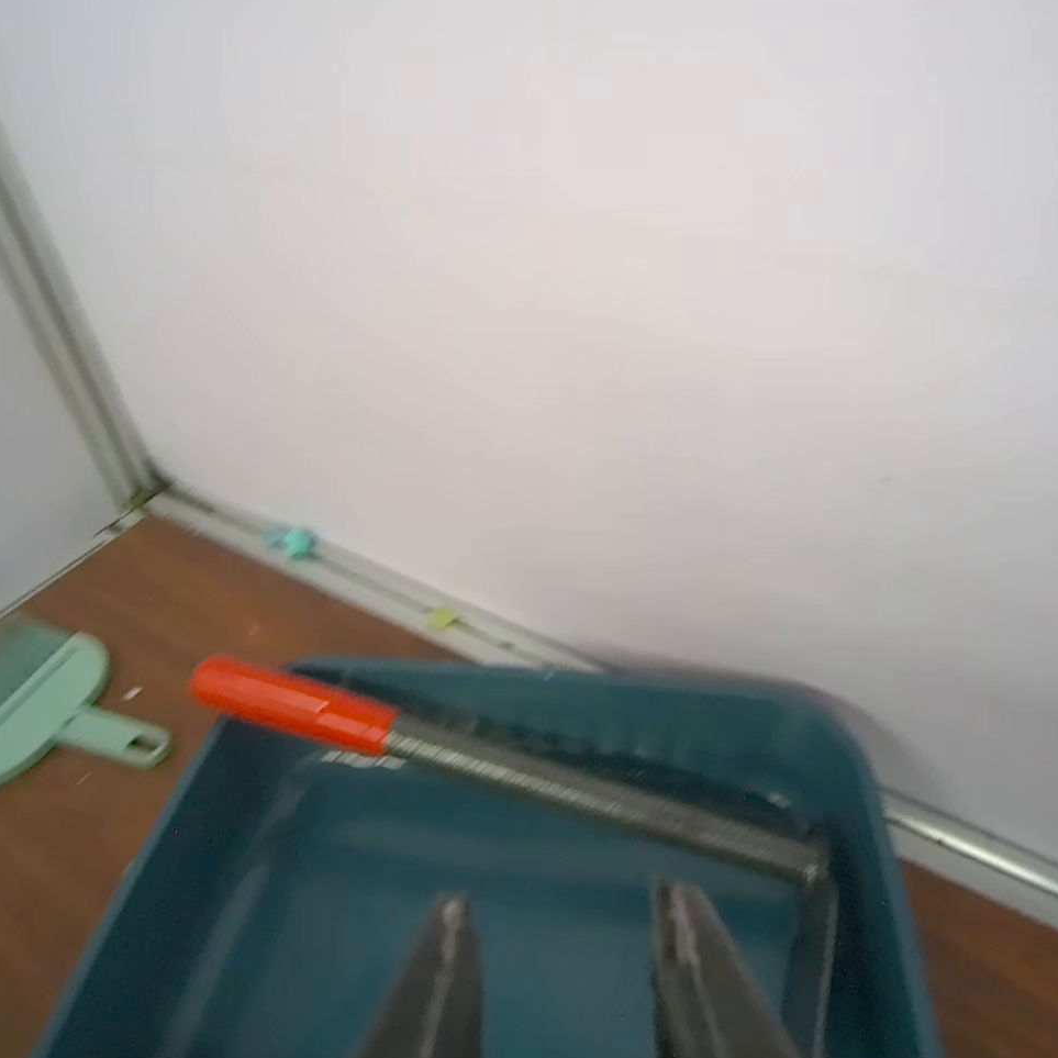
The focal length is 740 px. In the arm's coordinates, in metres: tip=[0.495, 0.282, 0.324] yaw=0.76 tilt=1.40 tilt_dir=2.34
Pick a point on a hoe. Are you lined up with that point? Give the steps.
Hoe: at (594, 791)
Where the gripper would land if it went straight down: below the image
Gap right in the image ~ 0.012 m
Gap up in the image ~ 0.184 m
Image right, in the arm's axes = (cos(yaw), sin(yaw)) = (cos(0.76), sin(0.76)) = (0.725, 0.689)
Image up, in the arm's axes = (-sin(yaw), cos(yaw)) = (-0.689, 0.725)
Move = gap right * image right + gap up * image up = 0.012 * (0.725, 0.689) + 0.184 * (-0.689, 0.725) = (-0.118, 0.142) m
Target = tip + move = (0.495, 0.282) + (-0.118, 0.142) = (0.377, 0.424) m
Distance to move = sqrt((-0.118)**2 + 0.142**2) = 0.185 m
Lined up (within 0.02 m)? 0.185 >= 0.02, so no
